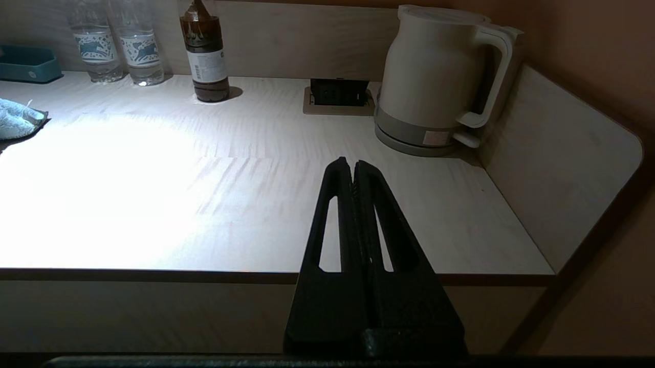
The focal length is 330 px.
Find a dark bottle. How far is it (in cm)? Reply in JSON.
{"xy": [201, 24], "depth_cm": 54.6}
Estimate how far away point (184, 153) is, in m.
0.482
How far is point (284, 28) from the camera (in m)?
0.672
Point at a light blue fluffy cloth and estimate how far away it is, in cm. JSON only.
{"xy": [21, 119], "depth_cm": 49.0}
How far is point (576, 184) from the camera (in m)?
0.316
